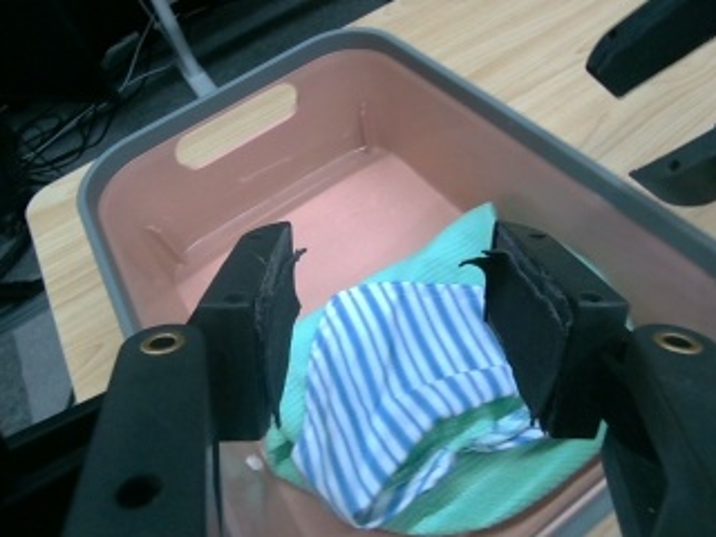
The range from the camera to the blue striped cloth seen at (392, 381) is 0.23 m.
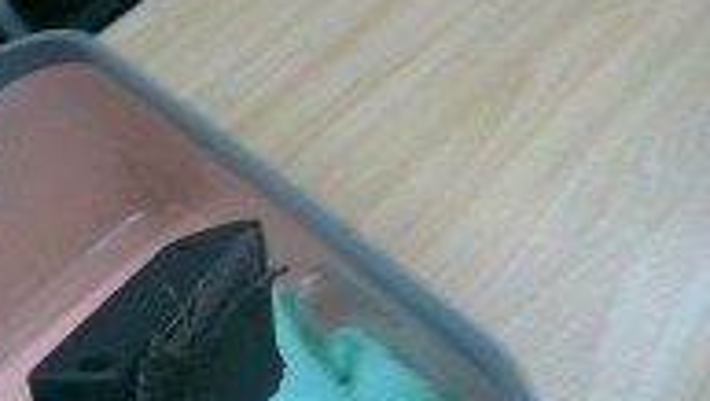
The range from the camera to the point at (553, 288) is 0.27 m.
